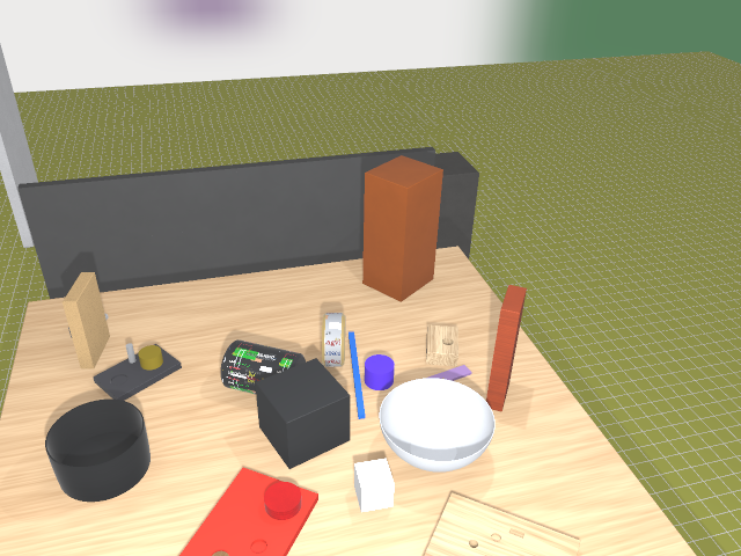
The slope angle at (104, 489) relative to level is 88°.
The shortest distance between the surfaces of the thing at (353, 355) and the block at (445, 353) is 110 mm.
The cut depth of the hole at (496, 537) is 4 mm.
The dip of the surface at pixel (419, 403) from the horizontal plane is 52°.
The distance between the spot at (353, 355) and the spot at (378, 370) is 78 mm.
